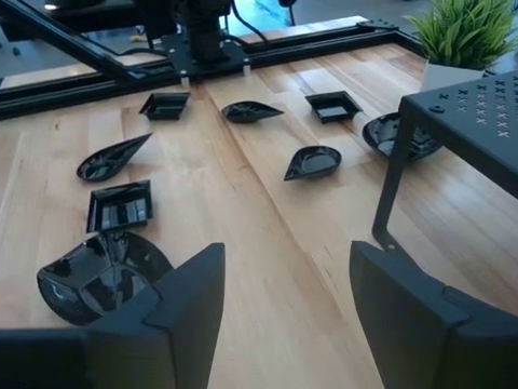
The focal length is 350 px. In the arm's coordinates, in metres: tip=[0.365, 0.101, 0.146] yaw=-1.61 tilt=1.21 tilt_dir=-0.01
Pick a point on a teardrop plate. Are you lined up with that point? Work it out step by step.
Teardrop plate: pixel (313, 162)
Going straight down, the gripper lands: below the image
Error right in the image ~ 0.039 m
Error up in the image ~ 0.246 m
Image right, in the arm's axes = (cos(yaw), sin(yaw)) = (cos(-1.61), sin(-1.61)) = (-0.039, -0.999)
Image up, in the arm's axes = (-sin(yaw), cos(yaw)) = (0.999, -0.039)
Move = error right * image right + error up * image up = 0.039 * (-0.039, -0.999) + 0.246 * (0.999, -0.039) = (0.244, -0.049) m
Target = tip + move = (0.365, 0.101) + (0.244, -0.049) = (0.609, 0.052) m
Length of the move = sqrt(0.244**2 + (-0.049)**2) = 0.249 m
Lined up (within 0.02 m)? 0.249 >= 0.02, so no
